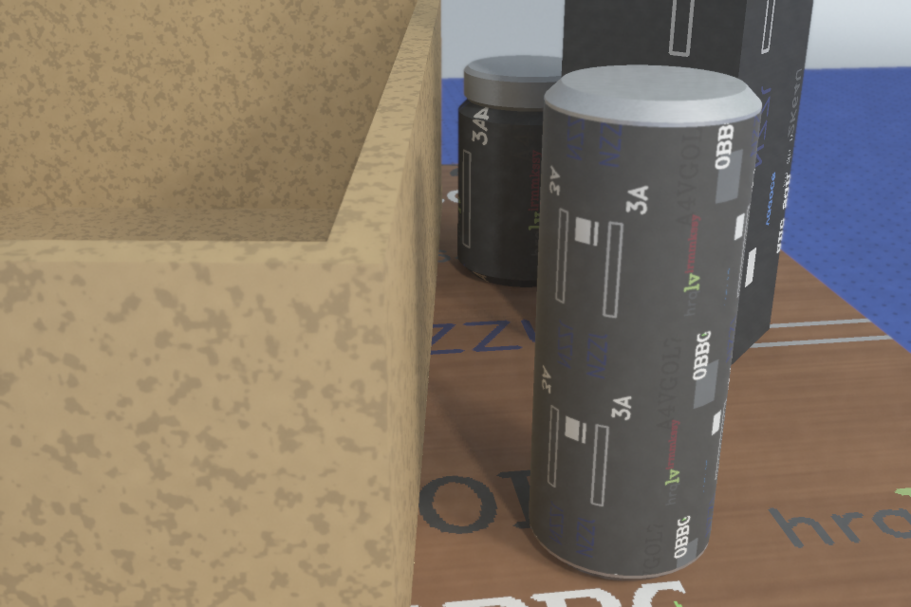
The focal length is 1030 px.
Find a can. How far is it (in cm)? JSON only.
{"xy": [637, 311], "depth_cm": 24.9}
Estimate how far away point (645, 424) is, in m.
0.261
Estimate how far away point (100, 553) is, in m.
0.202
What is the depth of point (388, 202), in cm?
20.9
